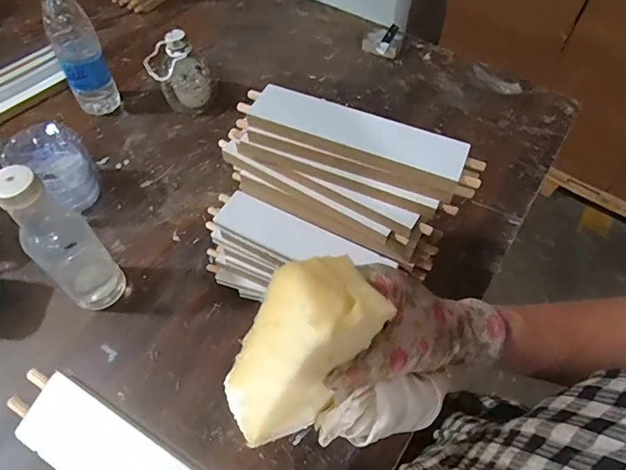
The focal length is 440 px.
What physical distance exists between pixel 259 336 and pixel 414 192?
0.668 feet

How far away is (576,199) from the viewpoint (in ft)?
5.072

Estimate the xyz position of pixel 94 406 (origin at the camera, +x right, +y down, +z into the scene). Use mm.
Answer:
(-136, 107, 278)

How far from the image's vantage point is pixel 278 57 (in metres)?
0.836

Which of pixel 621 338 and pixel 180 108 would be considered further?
pixel 180 108

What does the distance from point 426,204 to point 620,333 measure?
0.562 feet

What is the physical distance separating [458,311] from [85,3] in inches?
38.79

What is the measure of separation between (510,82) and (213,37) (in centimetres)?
55.1

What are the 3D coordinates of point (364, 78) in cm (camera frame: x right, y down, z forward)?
(9.3, -28.1, 79.8)

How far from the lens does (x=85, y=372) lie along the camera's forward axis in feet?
1.647

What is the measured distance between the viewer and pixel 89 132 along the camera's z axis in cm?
72.1

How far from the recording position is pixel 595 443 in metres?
0.225

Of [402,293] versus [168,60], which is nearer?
[402,293]

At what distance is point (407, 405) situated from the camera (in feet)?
0.884

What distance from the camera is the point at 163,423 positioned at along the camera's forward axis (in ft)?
1.525

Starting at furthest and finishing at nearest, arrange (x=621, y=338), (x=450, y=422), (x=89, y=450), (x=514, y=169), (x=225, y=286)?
(x=514, y=169), (x=225, y=286), (x=450, y=422), (x=621, y=338), (x=89, y=450)

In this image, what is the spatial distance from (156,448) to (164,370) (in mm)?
248

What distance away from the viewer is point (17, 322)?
0.536 m

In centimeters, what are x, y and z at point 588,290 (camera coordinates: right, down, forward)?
(97.3, 19.8, 156.9)

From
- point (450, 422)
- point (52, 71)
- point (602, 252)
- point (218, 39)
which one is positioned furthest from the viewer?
point (602, 252)

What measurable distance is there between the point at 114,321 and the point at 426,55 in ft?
2.358

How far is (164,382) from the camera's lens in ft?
1.626
